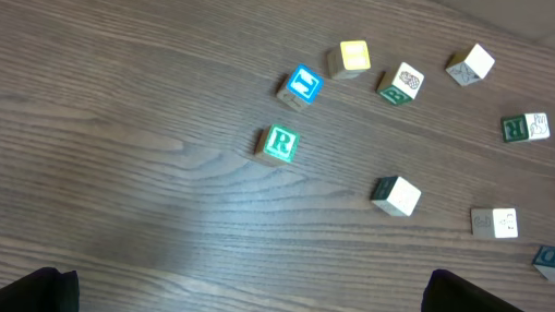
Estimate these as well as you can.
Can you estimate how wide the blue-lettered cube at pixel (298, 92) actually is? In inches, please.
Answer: To grasp the blue-lettered cube at pixel (298, 92), the gripper must open about 1.3 in.
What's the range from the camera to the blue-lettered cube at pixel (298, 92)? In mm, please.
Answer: From where the picture was taken, the blue-lettered cube at pixel (298, 92) is about 343 mm away.
